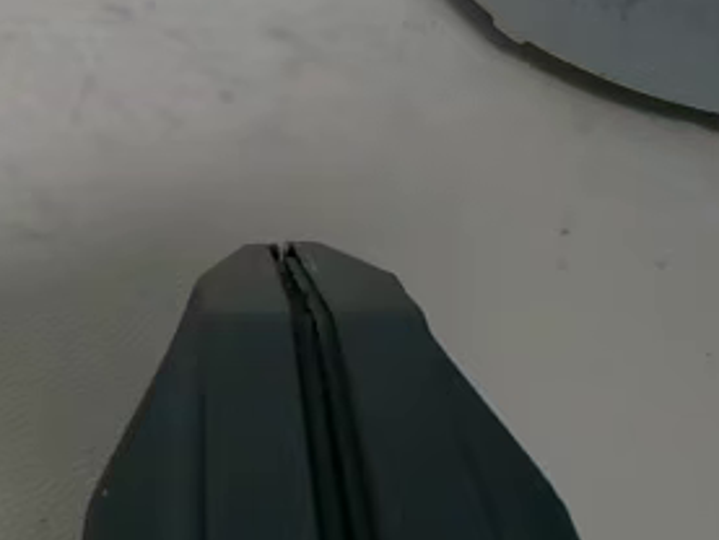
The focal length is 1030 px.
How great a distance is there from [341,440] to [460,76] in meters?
0.093

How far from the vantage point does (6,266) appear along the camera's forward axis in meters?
0.120

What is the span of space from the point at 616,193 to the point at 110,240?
6.7cm

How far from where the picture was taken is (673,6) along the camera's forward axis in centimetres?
13.3

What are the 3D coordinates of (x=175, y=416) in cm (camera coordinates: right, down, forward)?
(-1.3, 1.0, 7.1)

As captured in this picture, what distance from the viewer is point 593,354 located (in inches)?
4.93

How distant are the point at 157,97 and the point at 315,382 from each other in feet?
0.260

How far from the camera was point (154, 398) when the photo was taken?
76 mm

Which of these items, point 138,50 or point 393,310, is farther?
point 138,50

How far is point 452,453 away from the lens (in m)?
0.069

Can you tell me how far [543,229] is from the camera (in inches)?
5.35

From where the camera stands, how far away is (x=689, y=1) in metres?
0.132

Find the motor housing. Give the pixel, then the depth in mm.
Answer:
(689,11), 133 mm

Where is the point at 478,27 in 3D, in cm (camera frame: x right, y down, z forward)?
(1.8, -3.7, 15.8)

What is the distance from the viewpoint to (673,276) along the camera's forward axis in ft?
0.440

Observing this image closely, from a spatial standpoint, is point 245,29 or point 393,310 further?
point 245,29

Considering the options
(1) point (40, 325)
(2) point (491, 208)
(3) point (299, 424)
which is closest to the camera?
(3) point (299, 424)

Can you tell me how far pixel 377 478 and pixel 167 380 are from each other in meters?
0.019
